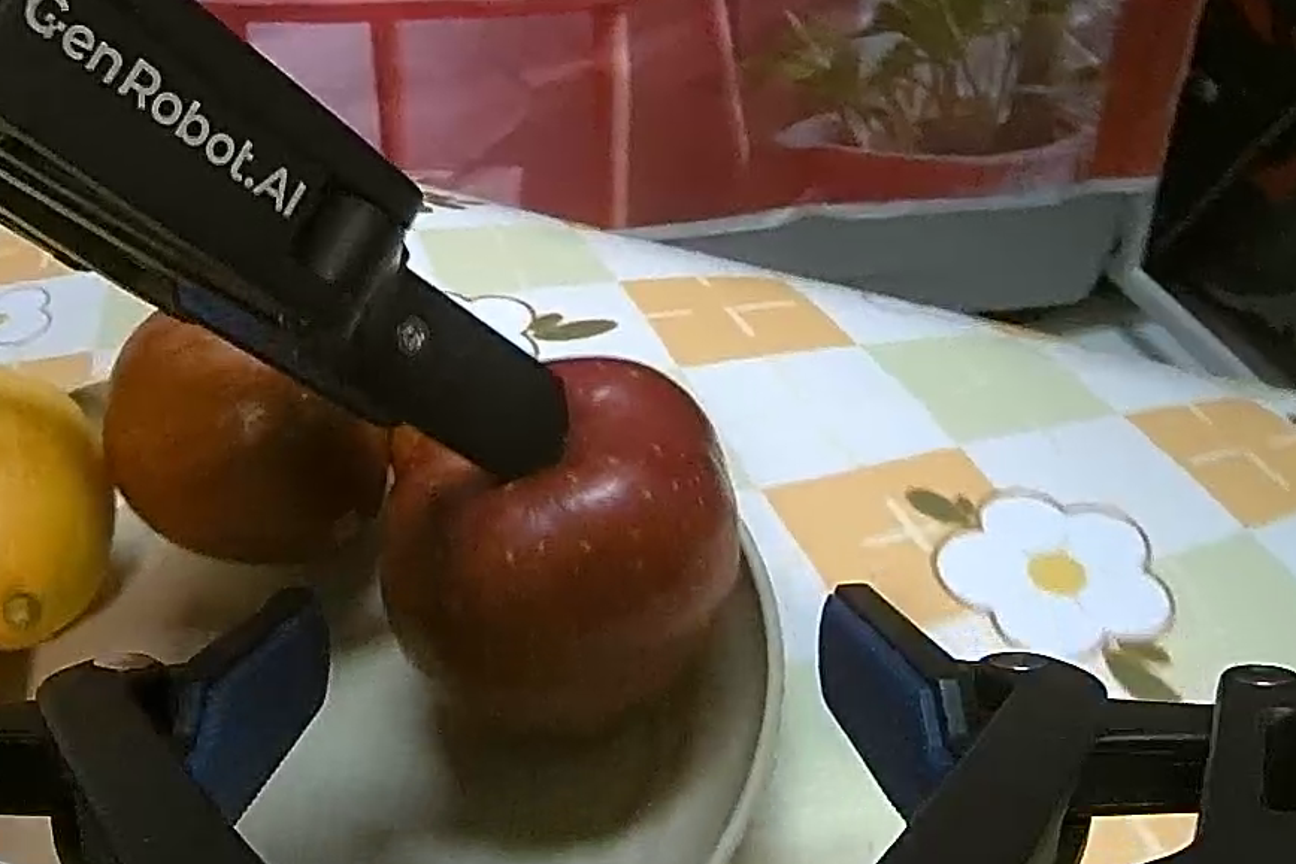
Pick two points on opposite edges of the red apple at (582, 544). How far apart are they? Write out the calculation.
Real span: about 5.5 cm
Edges: (393, 630), (728, 479)
Span in the image = sqrt((728 - 393)^2 + (630 - 479)^2) = 367 px
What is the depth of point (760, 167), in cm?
98.6
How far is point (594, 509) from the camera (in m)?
0.156
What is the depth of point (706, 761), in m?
0.175
